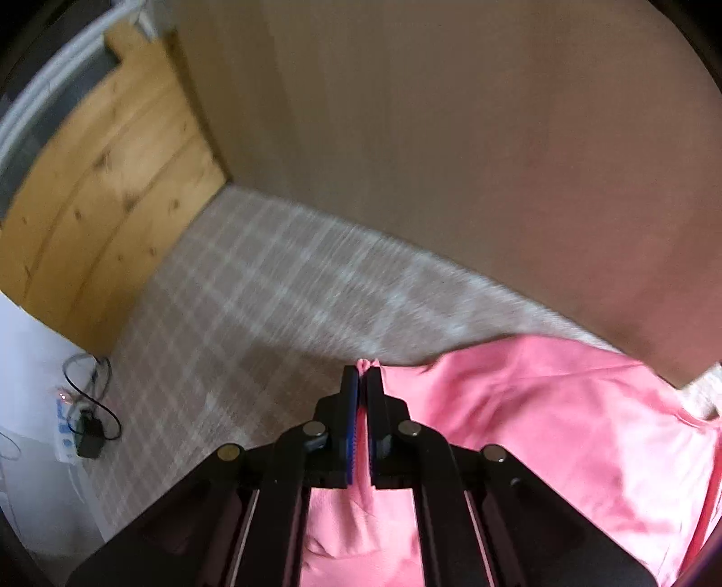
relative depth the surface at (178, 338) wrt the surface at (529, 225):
9.3 cm.
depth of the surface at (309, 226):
26.6 cm.
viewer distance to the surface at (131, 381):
26.1 cm.
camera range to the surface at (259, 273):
25.9 cm.
